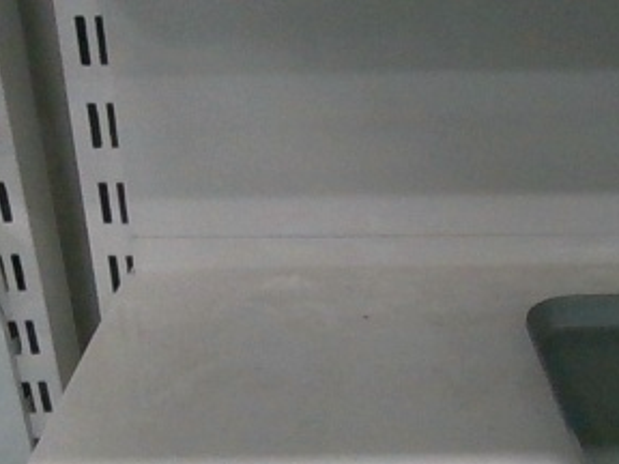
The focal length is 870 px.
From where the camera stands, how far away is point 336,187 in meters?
0.551

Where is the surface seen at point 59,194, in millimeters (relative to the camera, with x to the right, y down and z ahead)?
(-162, -23, 575)

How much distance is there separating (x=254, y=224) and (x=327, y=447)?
21.2 centimetres

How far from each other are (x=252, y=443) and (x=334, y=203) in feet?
0.689

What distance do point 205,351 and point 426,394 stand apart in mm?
124

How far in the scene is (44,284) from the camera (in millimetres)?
583

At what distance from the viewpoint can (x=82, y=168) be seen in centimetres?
54.9

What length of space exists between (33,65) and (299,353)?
24.4cm

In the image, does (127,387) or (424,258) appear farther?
(424,258)

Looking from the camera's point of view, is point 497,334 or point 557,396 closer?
point 557,396

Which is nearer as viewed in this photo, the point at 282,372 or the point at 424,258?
the point at 282,372

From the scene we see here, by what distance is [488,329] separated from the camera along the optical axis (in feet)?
1.571

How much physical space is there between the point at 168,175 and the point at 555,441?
0.291 m

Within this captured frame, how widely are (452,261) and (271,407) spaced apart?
7.78 inches

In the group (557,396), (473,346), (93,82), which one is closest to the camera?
(557,396)

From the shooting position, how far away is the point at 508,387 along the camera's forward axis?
0.420 metres

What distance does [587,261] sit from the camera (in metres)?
0.559

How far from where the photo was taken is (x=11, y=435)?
24.42 inches

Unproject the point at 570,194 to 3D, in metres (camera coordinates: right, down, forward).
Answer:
(0.163, -0.023, 0.548)

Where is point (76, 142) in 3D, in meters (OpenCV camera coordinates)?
(-0.141, -0.053, 0.544)

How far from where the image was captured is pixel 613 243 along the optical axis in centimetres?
55.7

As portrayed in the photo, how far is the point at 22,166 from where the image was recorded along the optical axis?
0.557 m

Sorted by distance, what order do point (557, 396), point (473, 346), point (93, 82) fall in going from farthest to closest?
point (93, 82) > point (473, 346) > point (557, 396)
